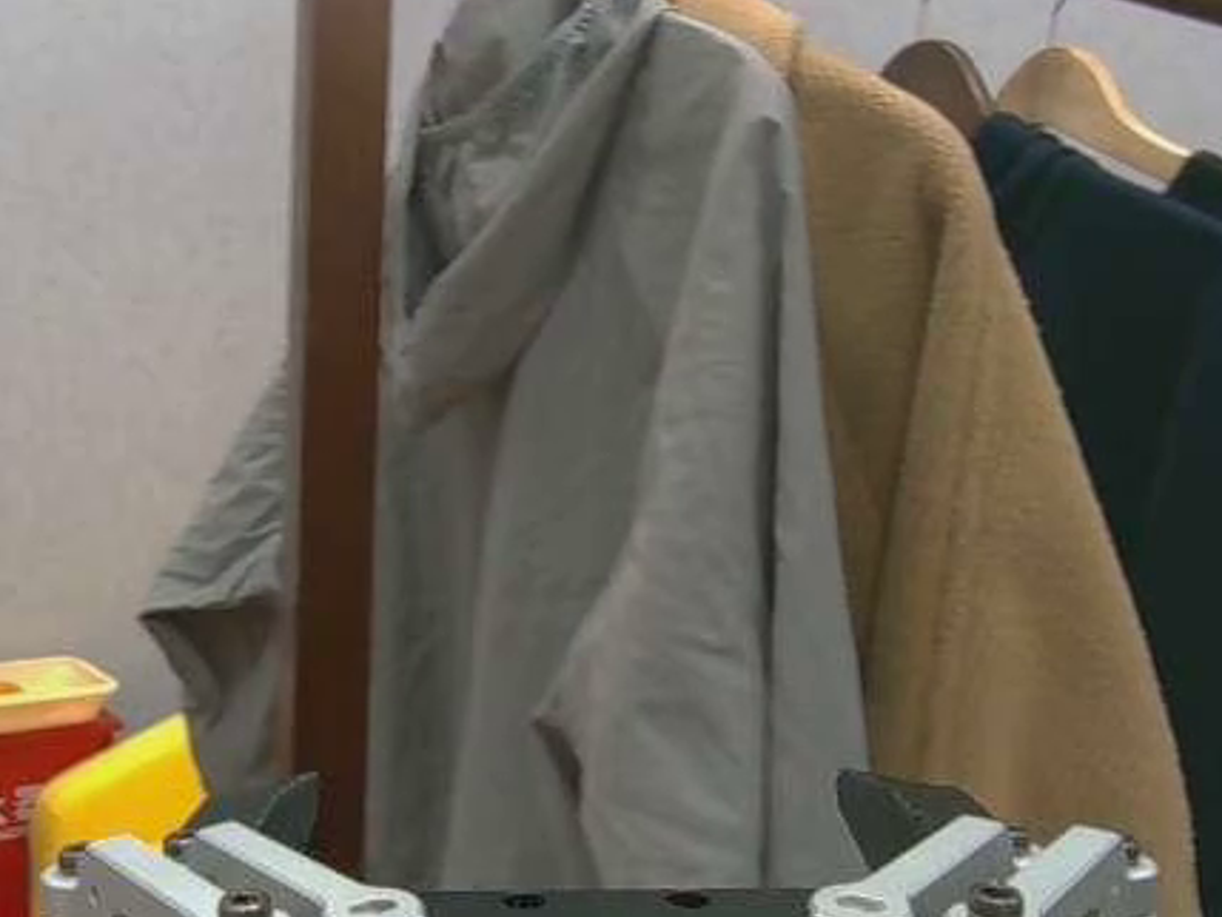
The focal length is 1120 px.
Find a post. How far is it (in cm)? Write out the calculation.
Pixel: (337, 462)
Edge pixels: (292, 352), (378, 354)
Span in the image = √((378 − 292)² + (354 − 352)²) = 86 px
Real span ≈ 3.8 cm
Distance from the camera = focal length × real span ÷ span in the image = 1120 × 3.8 ÷ 86 = 49.5 cm
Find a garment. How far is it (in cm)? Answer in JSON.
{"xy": [1160, 306], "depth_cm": 44.0}
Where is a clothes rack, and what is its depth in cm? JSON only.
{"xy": [326, 237], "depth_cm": 49.7}
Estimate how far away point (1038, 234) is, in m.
0.494
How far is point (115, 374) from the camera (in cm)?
198.0
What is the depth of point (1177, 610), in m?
0.419
